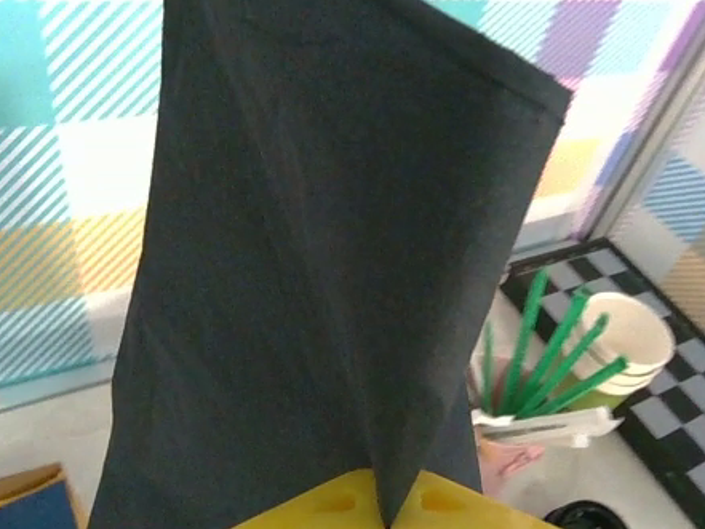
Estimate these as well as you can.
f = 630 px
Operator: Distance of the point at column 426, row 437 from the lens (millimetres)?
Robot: 73
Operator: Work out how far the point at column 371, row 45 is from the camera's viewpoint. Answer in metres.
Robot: 0.067
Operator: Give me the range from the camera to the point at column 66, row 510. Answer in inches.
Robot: 18.1
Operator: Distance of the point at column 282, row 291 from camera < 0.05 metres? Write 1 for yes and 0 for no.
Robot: 0
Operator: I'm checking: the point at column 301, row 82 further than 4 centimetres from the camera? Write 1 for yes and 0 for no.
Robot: 1
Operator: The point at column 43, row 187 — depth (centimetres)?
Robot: 47.3
